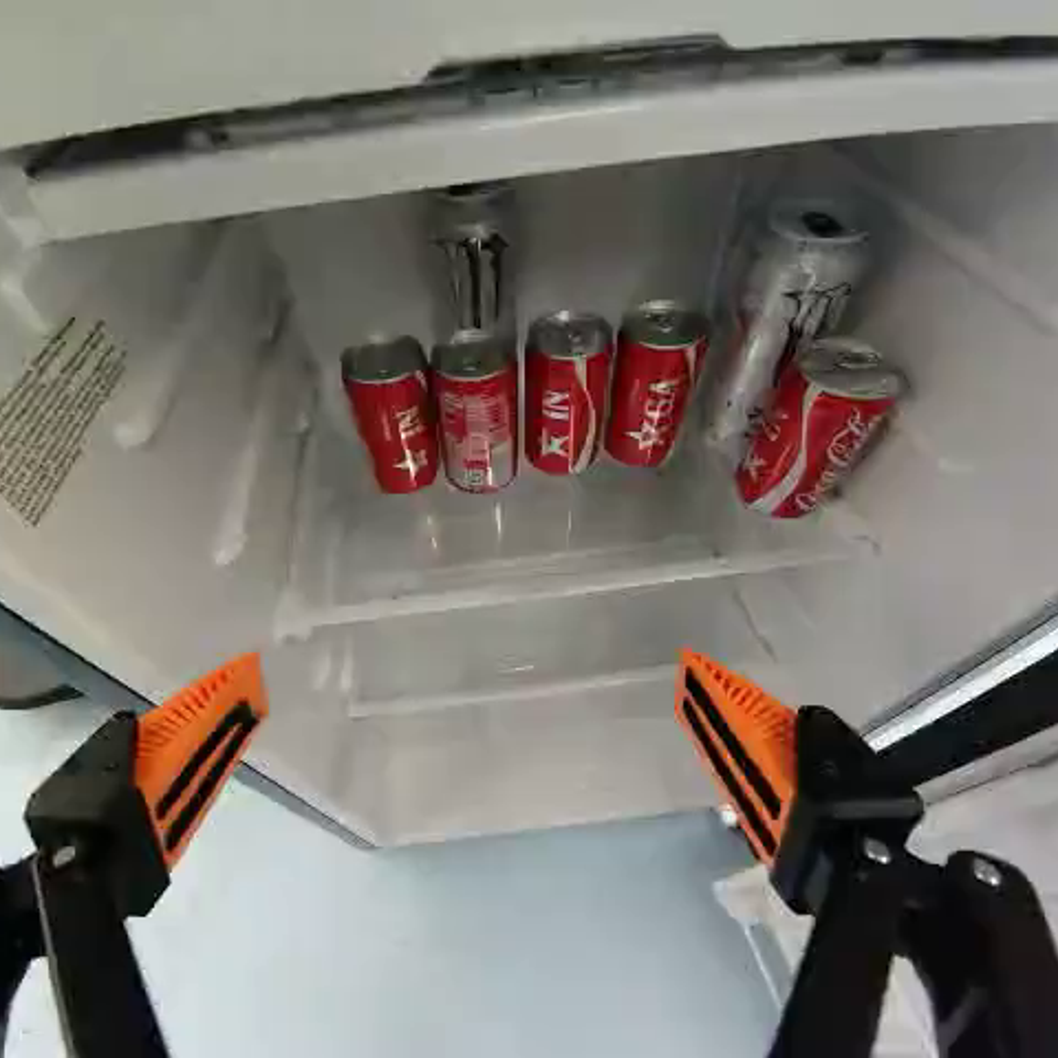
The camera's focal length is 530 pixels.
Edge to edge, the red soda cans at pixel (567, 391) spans 5.6 cm.
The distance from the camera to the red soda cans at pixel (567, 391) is 34.5 cm.
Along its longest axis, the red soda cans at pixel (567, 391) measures 11.0 cm.
